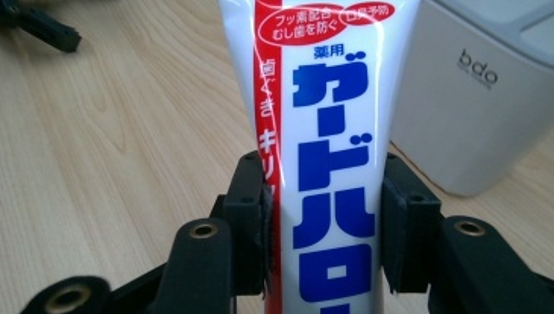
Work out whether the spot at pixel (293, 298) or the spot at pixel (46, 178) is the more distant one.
spot at pixel (46, 178)

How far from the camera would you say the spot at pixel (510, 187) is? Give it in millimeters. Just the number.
215

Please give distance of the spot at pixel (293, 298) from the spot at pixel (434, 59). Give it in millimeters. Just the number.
138

